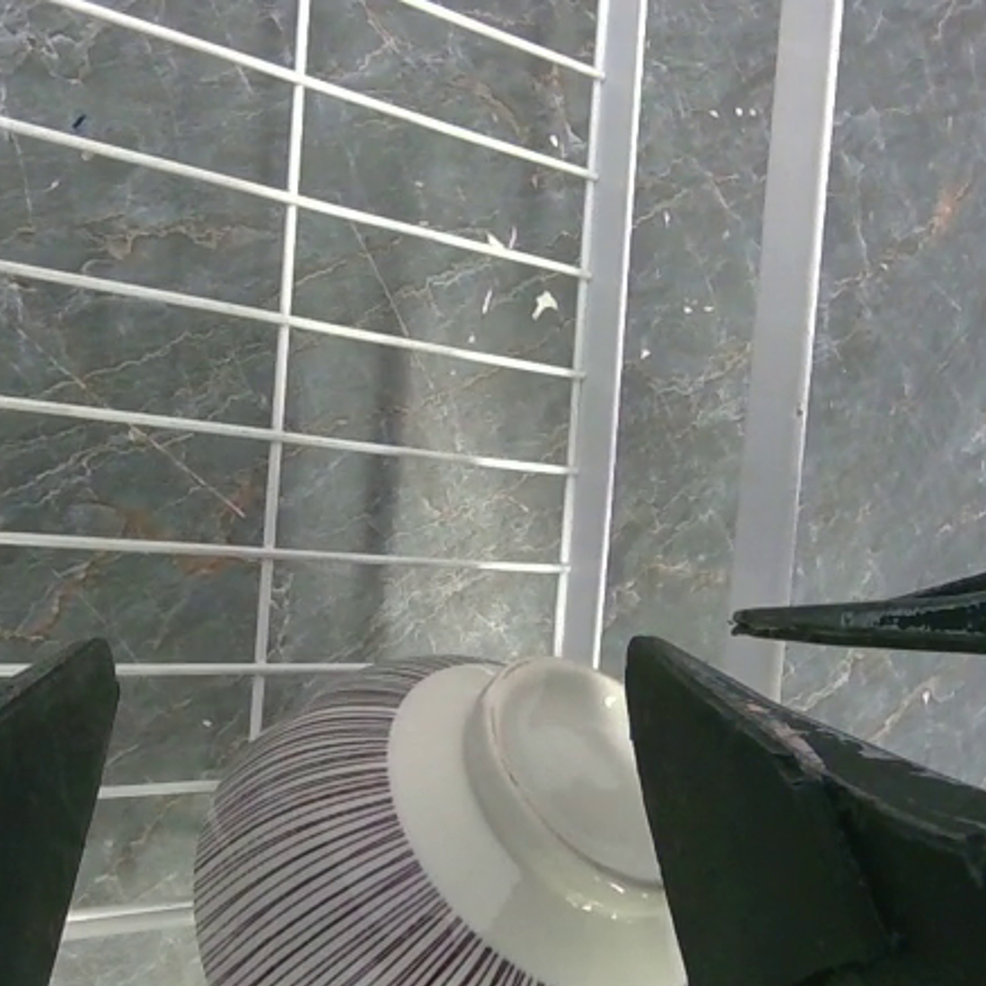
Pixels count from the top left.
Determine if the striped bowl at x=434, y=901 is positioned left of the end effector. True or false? False.
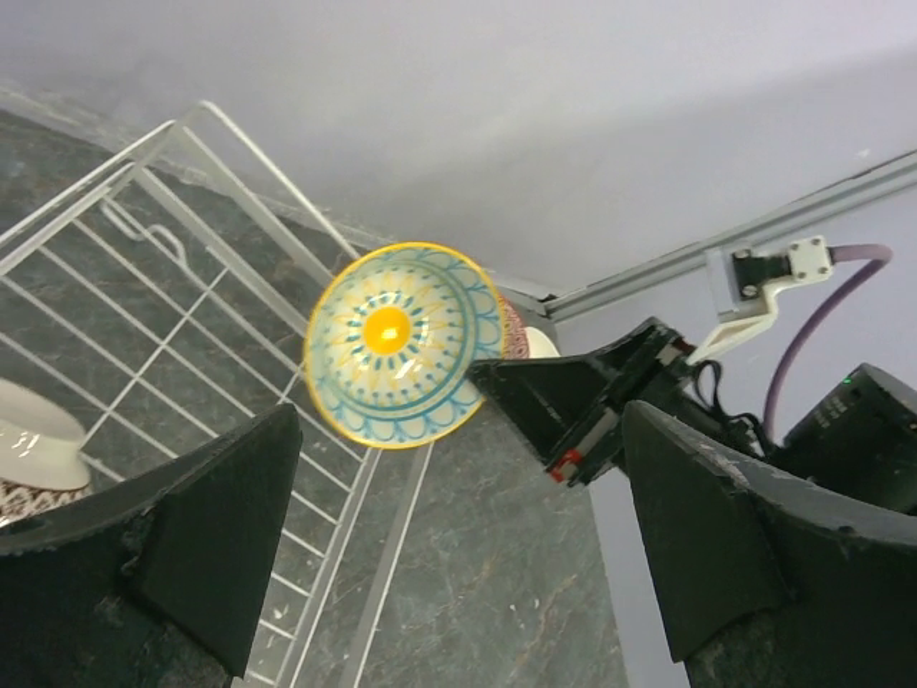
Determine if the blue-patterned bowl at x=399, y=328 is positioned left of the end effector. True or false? True.
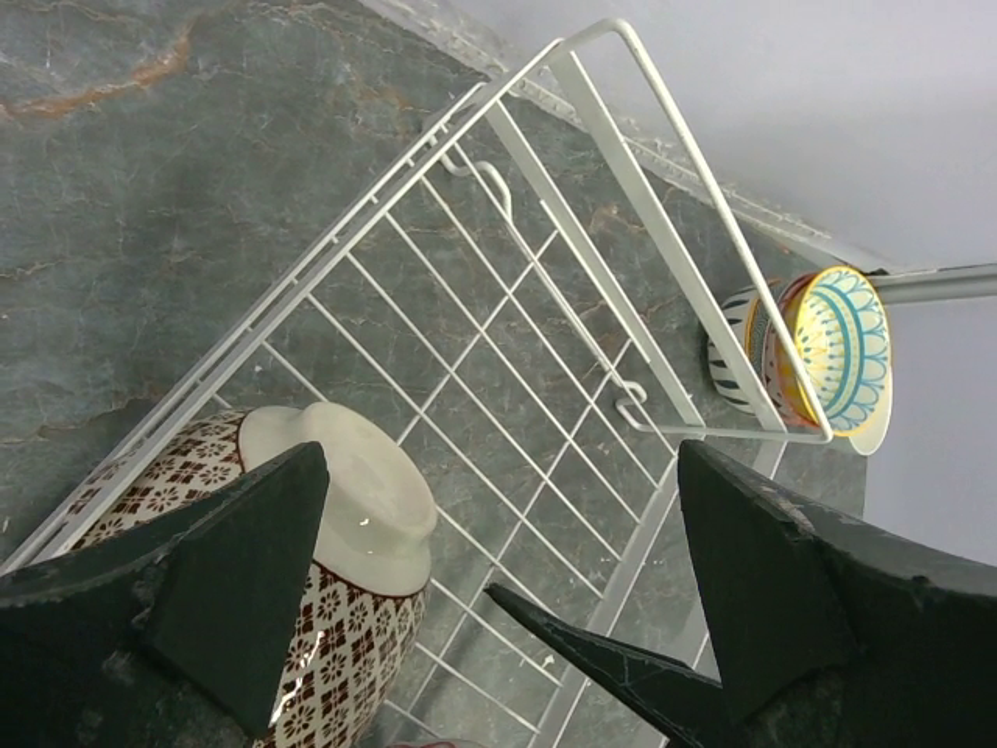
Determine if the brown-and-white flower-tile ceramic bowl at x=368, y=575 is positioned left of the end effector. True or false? True.
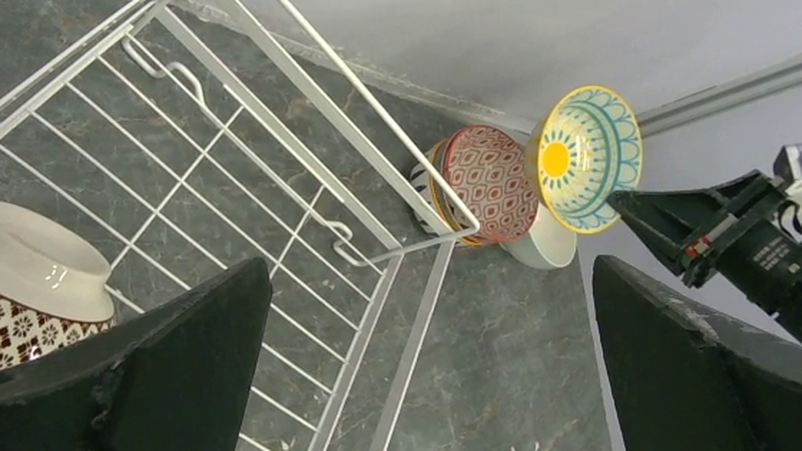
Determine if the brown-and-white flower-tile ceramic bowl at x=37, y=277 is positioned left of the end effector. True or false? True.
